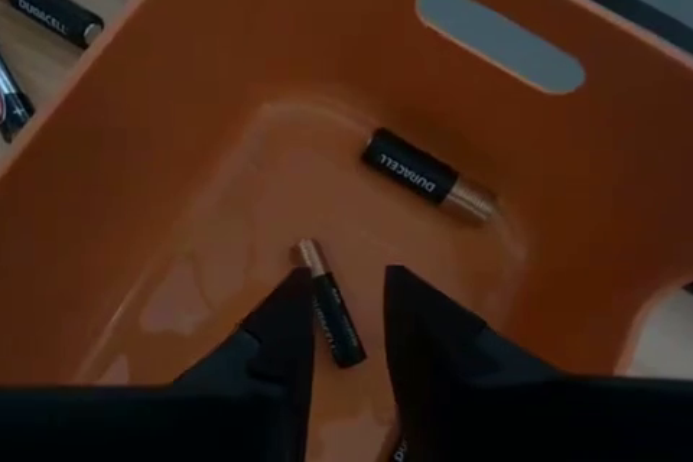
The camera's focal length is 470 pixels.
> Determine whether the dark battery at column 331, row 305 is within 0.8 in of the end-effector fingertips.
No
